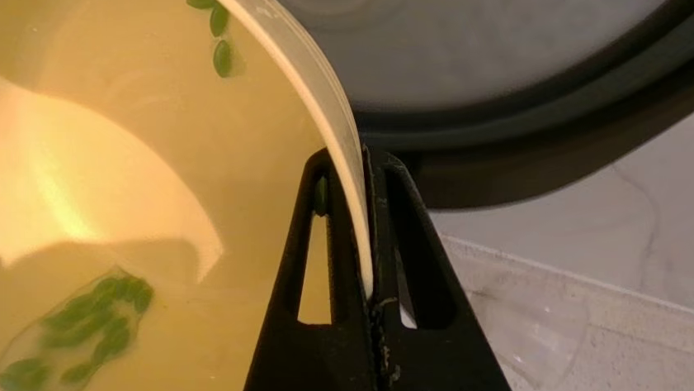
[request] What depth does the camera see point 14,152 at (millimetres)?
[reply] About 182 millimetres
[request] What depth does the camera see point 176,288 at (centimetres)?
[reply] About 19.9 centimetres
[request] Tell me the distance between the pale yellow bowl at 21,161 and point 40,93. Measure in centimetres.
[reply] About 2.7 centimetres
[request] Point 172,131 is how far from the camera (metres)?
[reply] About 0.180 metres
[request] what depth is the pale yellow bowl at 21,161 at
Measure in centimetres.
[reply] About 18.4 centimetres
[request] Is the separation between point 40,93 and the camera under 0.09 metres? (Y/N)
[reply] N
